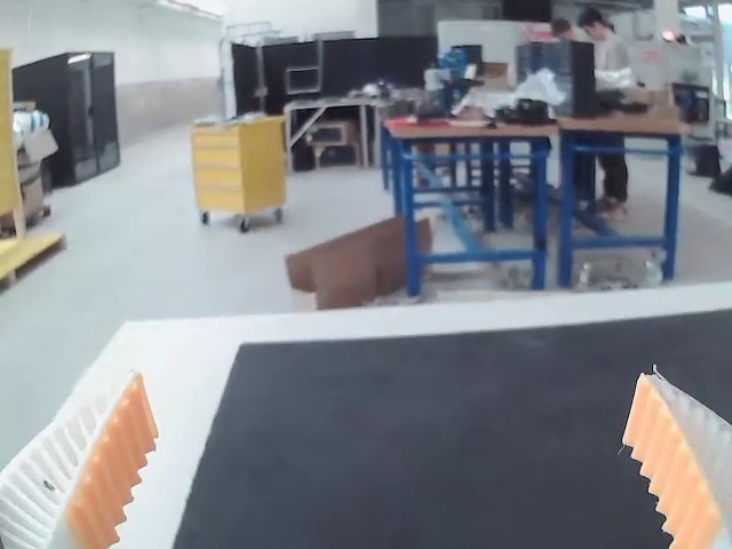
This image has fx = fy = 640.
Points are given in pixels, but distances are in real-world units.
1. How far is the point at column 80, row 240 from the point at column 617, row 455?
4.86 metres
2. Work out whether the point at column 148, row 53 or the point at column 549, row 492 is the more distant one.
the point at column 148, row 53
3. From the viewpoint of this shot, is the point at column 244, row 199 under 2 metres away?
no
4. Check whether the distance from the camera to the point at column 80, row 240 exceeds 8 metres.
no
